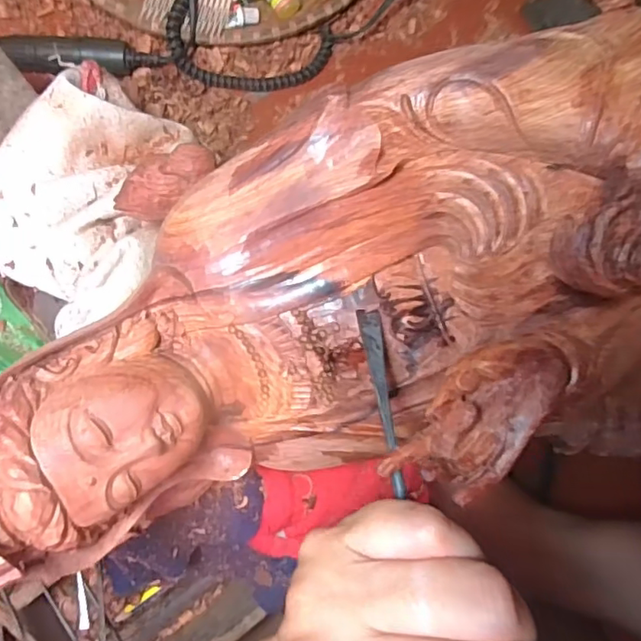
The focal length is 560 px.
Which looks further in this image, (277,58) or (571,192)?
(277,58)

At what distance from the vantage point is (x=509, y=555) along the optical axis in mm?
401

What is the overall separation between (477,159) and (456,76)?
1.18 inches

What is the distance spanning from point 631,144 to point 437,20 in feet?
1.23

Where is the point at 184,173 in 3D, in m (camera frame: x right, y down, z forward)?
(-0.060, -0.064, 0.235)

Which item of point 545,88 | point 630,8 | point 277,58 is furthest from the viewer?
point 277,58

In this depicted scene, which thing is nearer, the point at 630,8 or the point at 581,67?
the point at 581,67

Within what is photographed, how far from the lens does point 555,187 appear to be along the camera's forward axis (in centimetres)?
21.1

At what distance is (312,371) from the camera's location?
0.672ft

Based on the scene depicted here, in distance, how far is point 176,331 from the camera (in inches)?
8.12

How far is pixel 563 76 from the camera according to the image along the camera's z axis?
0.20 meters

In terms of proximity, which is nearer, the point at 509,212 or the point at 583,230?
the point at 583,230

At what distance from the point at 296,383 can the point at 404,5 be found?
0.43 m

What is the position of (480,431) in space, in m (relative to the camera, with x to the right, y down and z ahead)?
(0.045, 0.031, 0.170)

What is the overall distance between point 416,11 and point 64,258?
0.39m

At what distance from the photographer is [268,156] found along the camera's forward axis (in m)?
0.20

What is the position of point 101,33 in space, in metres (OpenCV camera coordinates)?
(-0.190, -0.247, 0.453)

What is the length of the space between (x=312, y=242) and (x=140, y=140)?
0.632ft

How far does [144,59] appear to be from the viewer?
43.9cm

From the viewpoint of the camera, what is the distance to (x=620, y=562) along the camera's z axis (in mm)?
361

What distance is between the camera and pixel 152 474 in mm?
191

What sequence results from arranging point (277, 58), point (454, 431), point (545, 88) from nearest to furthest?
point (454, 431)
point (545, 88)
point (277, 58)

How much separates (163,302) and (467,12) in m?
0.45
